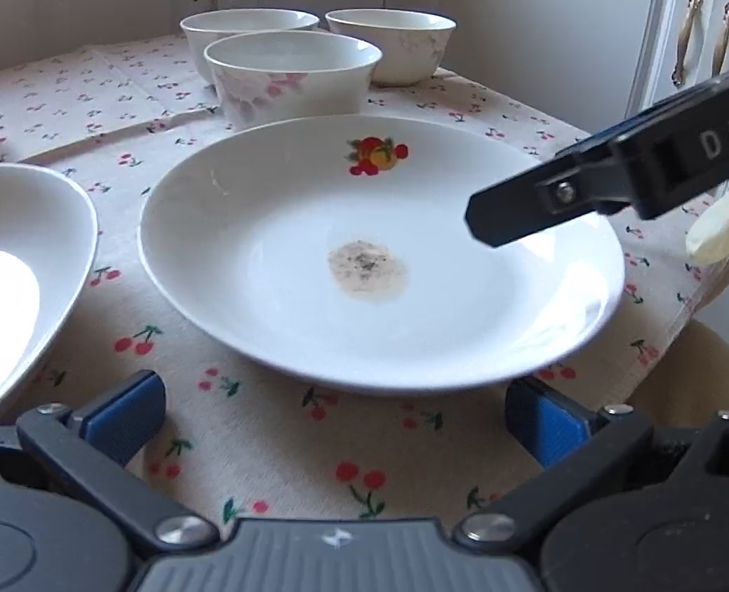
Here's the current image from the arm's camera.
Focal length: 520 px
Note to self: check how much farther the spot at <429, 473> is from the camera than the spot at <130, 405>. Answer in centimeters.
Answer:
2.3 cm
Note to self: check how much farther the spot at <9, 212> is from the camera than the spot at <125, 353>. Answer in centimeters.
Answer:
3.1 cm
Note to self: check how much farther the spot at <269, 190> is from the camera than the spot at <629, 142>. Answer in centimeters.
Answer:
12.9 cm
